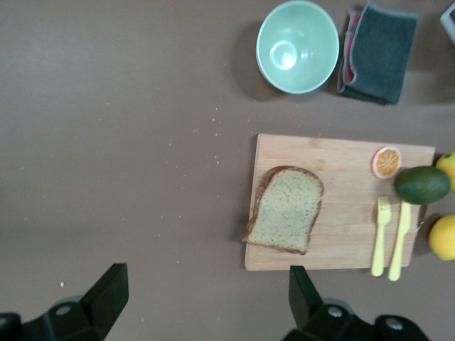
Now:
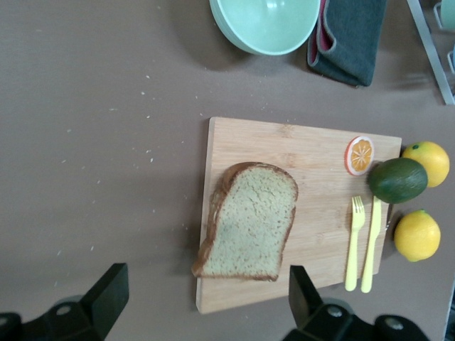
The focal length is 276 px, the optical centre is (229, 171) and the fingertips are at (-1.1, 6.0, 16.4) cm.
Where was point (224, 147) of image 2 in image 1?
[266, 155]
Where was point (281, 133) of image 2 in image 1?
[312, 144]
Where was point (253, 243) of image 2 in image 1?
[286, 224]
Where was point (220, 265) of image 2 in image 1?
[261, 237]
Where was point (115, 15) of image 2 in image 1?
[198, 73]
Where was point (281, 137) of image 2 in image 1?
[312, 148]
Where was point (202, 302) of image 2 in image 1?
[248, 263]
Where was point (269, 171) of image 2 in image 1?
[299, 173]
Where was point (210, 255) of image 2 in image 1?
[253, 228]
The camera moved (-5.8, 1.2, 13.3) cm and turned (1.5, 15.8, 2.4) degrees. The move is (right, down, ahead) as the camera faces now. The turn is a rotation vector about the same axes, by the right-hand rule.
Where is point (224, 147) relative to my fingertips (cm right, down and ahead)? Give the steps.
In image 1: (266, 155)
Lens distortion: small
Without the rotation = (266, 155) rotated by (-1.5, -15.8, -2.4) degrees = (189, 162)
Shift in x = 189 − 224 = -35 px
Pixels from centre = 189 − 229 = -40 px
Depth = (focal length × move right − pixels from centre × move ahead) / shift = (276 × (-5.8) − (-40) × 13.3) / (-35) = (-1600.8 − (-532)) / (-35) = -1068.8 / (-35) = 30.5 cm
Right of the camera = (x − centre x) × depth / focal length = (224 − 229) × 30.5 / 276 = -0.6 cm
Down from the camera = (y − centre y) × depth / focal length = (147 − 171) × 30.5 / 276 = -2.7 cm
Offset = (right, down, depth) − fingertips = (-0.6, -2.7, 30.5) − (-1.1, 6.0, 16.4) = (0.5, -8.7, 14.1) cm
Would closing now pinch that exact spot? no
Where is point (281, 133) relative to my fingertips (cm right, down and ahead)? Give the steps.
In image 1: (312, 144)
Lens distortion: small
Without the rotation = (312, 144) rotated by (-1.5, -15.8, -2.4) degrees = (232, 151)
Shift in x = 232 − 281 = -49 px
Pixels from centre = 232 − 229 = 3 px
Depth = (focal length × move right − pixels from centre × move ahead) / shift = (276 × (-5.8) − 3 × 13.3) / (-49) = (-1600.8 − 39.9) / (-49) = -1640.7 / (-49) = 33.5 cm
Right of the camera = (x − centre x) × depth / focal length = (281 − 229) × 33.5 / 276 = 6.3 cm
Down from the camera = (y − centre y) × depth / focal length = (133 − 171) × 33.5 / 276 = -4.6 cm
Offset = (right, down, depth) − fingertips = (6.3, -4.6, 33.5) − (-1.1, 6.0, 16.4) = (7.4, -10.6, 17.1) cm
Would closing now pinch that exact spot? no
